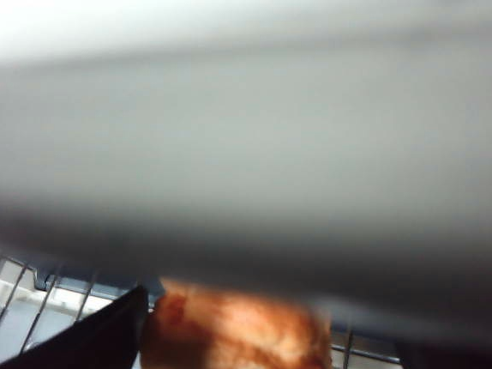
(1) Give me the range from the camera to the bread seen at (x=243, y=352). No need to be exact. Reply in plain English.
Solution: It's 9 cm away.
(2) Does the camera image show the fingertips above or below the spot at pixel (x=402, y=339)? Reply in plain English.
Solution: The fingertips appear above the spot at pixel (x=402, y=339) in the camera image.
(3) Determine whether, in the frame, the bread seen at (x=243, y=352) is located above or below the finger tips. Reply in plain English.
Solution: The bread seen at (x=243, y=352) appears below the finger tips in the frame.
